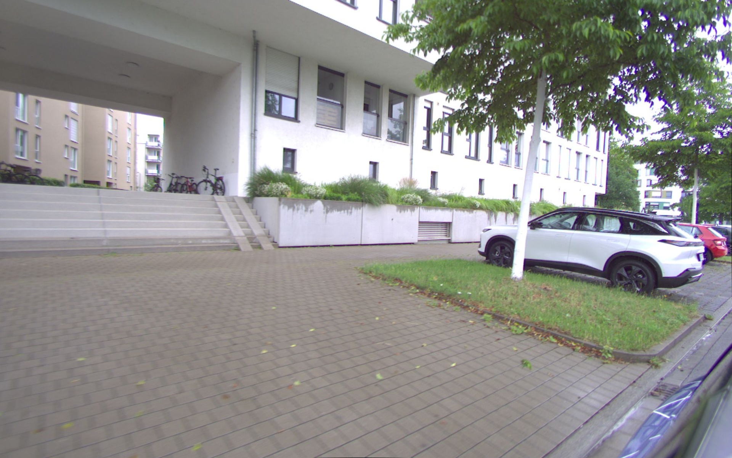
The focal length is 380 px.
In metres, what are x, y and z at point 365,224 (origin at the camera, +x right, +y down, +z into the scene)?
(0.13, 0.02, 12.22)

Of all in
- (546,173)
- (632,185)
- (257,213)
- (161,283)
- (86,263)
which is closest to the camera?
(161,283)

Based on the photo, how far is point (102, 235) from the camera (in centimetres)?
821

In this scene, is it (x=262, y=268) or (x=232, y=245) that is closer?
(x=262, y=268)

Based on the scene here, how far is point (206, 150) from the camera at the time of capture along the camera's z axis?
15.1 meters

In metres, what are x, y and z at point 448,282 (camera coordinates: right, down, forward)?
(1.58, 1.00, 6.81)

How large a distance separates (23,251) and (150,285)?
354 centimetres

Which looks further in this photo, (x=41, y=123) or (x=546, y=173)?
(x=41, y=123)

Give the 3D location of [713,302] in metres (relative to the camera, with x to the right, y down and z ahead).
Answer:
(6.74, 1.44, 7.24)

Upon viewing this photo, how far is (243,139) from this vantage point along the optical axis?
12.7 m

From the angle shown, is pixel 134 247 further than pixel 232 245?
No

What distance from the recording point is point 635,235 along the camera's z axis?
7491mm

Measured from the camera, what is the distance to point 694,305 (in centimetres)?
628

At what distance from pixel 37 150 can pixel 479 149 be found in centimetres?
3737

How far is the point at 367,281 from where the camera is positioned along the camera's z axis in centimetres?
674

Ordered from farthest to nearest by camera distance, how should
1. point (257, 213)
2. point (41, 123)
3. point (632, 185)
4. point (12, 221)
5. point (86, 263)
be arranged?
1. point (632, 185)
2. point (41, 123)
3. point (257, 213)
4. point (12, 221)
5. point (86, 263)

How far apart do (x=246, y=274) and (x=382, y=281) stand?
2.38 m

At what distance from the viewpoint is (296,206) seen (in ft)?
34.6

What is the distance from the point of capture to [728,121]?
608 inches

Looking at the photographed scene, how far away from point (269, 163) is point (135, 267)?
716 cm

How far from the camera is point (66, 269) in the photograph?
627 centimetres

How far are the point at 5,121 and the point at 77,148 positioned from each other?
12649mm

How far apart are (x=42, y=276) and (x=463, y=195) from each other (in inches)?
583
